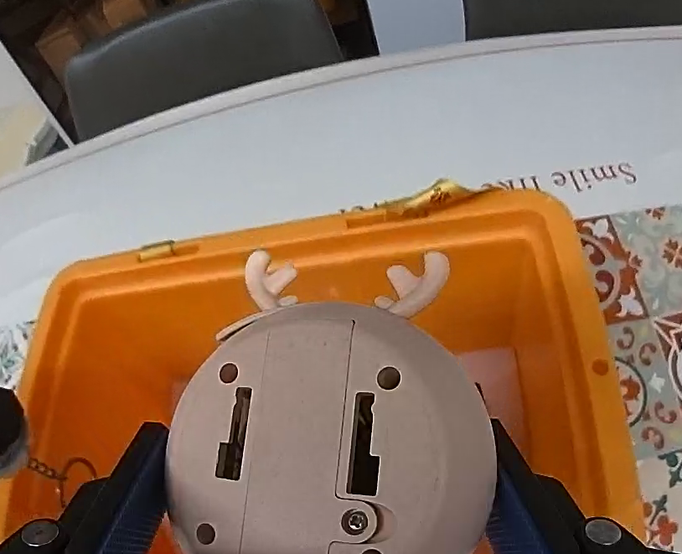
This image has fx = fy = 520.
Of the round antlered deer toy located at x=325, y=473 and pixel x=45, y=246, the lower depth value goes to the round antlered deer toy located at x=325, y=473.
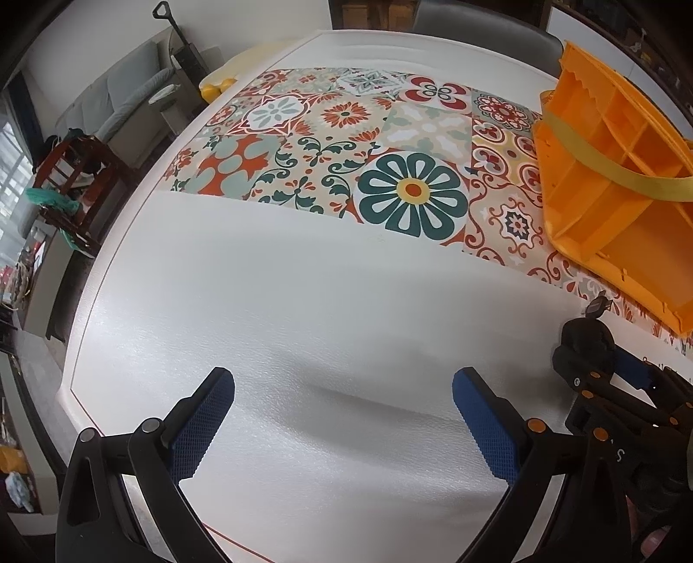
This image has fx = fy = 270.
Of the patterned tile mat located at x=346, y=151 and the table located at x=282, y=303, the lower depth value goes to the table.
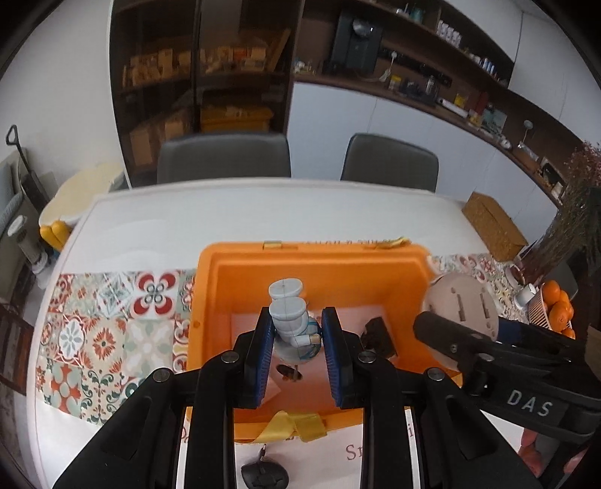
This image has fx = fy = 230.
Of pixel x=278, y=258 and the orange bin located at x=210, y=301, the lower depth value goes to the orange bin located at x=210, y=301.
